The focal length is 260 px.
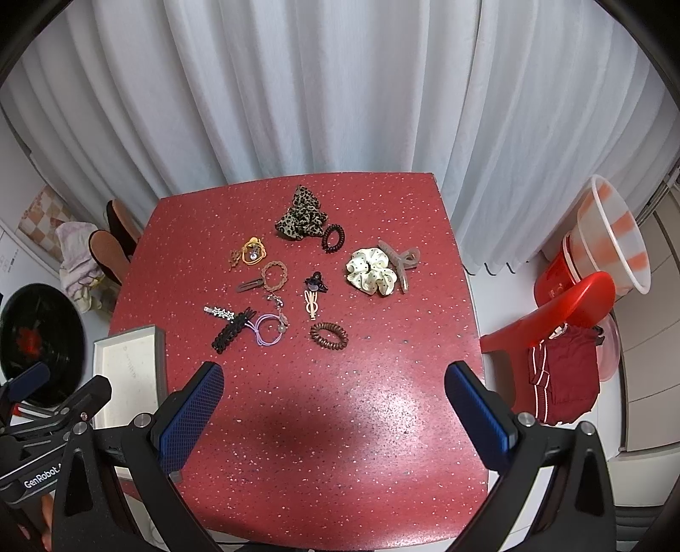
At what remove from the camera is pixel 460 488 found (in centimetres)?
28.5

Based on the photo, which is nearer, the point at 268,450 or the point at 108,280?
the point at 268,450

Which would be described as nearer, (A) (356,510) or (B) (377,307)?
(A) (356,510)

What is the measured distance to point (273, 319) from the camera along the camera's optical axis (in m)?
0.434

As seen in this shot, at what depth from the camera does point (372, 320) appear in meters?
0.422

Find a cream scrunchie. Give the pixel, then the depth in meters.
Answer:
(372,272), 0.402 meters

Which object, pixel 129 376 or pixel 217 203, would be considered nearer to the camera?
pixel 129 376

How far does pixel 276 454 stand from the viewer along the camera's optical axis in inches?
13.15

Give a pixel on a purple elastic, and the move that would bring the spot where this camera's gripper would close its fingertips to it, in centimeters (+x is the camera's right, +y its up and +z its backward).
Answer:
[268, 329], offset (-10.8, -2.8, -29.7)

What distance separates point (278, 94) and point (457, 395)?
61.0cm

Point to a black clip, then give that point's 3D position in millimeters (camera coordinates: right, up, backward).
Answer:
[228, 333], at (-177, -72, -416)

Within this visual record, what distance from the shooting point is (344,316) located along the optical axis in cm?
42.8

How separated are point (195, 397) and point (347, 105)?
2.035 ft

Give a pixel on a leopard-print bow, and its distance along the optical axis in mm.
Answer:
(300, 219), 492 mm

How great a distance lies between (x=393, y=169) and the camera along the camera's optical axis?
2.026 ft

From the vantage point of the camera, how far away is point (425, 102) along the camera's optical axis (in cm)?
44.1

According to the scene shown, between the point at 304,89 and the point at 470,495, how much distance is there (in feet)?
2.780

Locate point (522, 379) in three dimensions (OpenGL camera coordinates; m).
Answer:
(0.583, -0.272, -0.620)

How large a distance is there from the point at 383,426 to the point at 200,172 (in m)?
0.812

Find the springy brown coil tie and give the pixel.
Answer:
(328, 336)

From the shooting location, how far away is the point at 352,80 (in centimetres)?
44.3

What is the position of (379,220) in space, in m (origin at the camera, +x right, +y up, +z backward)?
(0.095, 0.144, -0.518)
